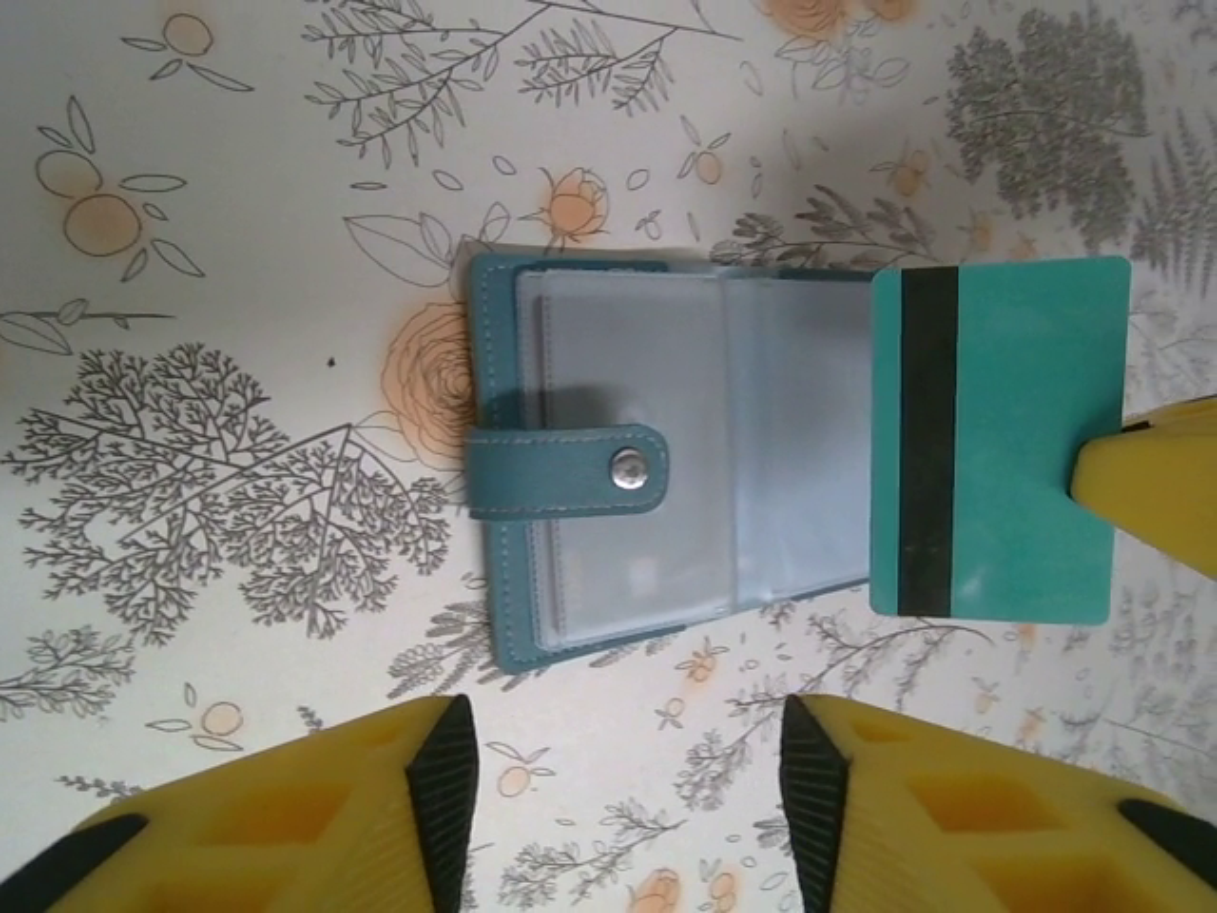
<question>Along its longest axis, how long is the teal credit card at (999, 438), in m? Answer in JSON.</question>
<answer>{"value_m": 0.083}</answer>
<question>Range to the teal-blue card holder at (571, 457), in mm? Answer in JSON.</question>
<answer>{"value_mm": 172}</answer>
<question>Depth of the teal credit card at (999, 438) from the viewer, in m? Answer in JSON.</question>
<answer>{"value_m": 0.172}</answer>
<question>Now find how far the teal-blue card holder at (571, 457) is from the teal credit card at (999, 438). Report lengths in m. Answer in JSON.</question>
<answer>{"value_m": 0.100}</answer>
